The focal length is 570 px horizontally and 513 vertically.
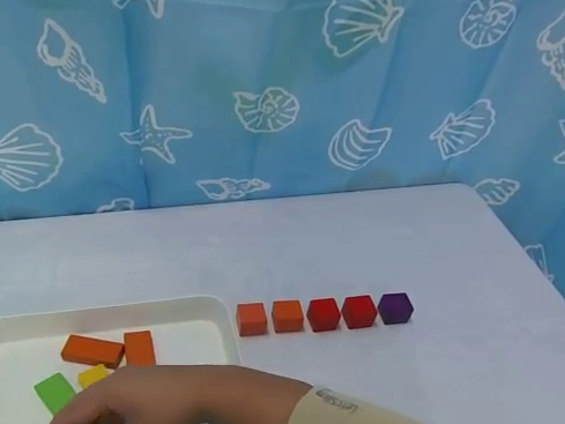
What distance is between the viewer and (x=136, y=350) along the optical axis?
59.5cm

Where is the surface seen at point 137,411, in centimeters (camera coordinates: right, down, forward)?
(-11.6, 17.5, 43.3)

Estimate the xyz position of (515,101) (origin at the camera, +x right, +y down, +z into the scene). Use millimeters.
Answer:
(317, -165, 841)

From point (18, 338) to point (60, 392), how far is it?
0.309 ft

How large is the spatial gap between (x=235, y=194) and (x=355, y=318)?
0.27 meters

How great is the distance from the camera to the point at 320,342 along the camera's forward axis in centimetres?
65.3

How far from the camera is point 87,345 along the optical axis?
23.10 inches

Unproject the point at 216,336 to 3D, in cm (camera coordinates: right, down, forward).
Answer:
(-7.5, 15.5, 63.0)

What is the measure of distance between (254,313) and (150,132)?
280mm

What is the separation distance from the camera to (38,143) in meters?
0.68

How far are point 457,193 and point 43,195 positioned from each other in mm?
609

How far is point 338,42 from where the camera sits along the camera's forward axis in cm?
69.0

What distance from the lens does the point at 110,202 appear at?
2.542 ft

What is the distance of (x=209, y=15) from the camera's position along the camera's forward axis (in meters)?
0.63

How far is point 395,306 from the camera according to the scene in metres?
0.68

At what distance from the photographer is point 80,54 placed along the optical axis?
61.0 centimetres

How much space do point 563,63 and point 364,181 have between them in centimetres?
29.6

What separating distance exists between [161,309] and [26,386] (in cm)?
16.6
